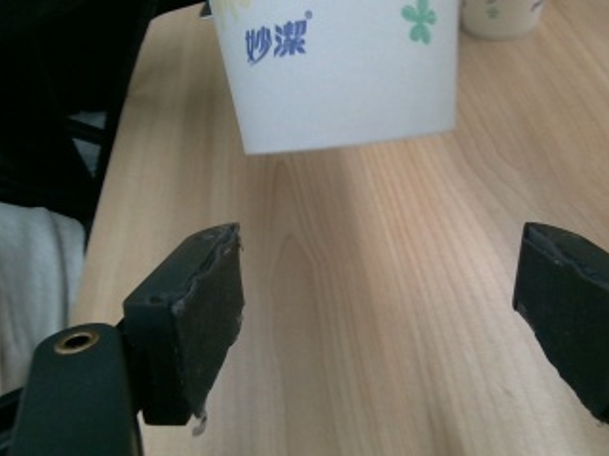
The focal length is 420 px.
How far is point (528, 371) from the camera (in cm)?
16.7
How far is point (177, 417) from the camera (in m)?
0.071
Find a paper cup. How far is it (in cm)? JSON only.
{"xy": [339, 63], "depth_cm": 8.3}
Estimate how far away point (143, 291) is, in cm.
7.0
